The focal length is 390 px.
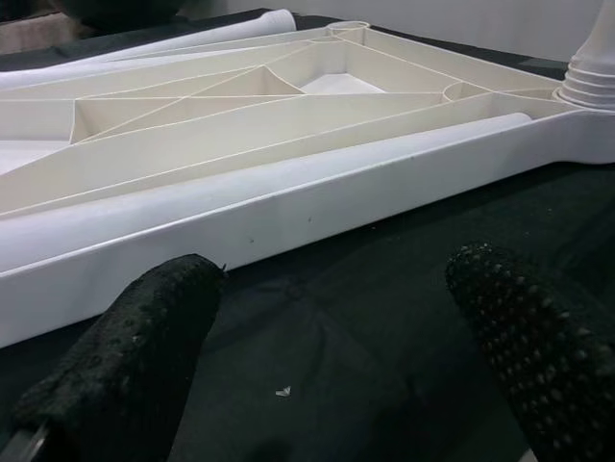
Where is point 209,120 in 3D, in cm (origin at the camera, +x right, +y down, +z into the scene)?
(-7.0, -7.6, 27.0)

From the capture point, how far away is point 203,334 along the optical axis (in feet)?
0.293

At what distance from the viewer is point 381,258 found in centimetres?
20.6

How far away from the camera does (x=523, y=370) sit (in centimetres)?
7.2

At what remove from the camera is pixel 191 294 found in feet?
0.269

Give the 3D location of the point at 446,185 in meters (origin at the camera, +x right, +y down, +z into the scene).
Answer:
(0.079, -0.027, 0.233)

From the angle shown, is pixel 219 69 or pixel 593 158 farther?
pixel 219 69

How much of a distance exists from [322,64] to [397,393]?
0.376m

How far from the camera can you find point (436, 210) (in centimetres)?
24.0

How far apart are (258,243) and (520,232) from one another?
14.5 cm

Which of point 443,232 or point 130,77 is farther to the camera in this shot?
point 130,77

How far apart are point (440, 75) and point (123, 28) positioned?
2.592 ft

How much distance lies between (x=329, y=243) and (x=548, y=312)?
0.154 metres

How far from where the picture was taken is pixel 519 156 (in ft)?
0.814

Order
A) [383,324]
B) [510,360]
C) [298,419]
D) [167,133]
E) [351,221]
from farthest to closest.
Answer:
[167,133]
[351,221]
[383,324]
[298,419]
[510,360]

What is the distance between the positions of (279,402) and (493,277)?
0.095 meters

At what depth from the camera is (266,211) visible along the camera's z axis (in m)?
0.182

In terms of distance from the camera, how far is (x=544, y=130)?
244 millimetres

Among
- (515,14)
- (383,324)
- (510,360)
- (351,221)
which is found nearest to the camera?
(510,360)

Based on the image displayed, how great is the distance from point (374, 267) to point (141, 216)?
0.366 ft

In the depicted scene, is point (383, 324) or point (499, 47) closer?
point (383, 324)

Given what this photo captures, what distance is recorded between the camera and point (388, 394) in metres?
0.146

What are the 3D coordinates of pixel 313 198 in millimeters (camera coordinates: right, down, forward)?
(1, -16, 191)
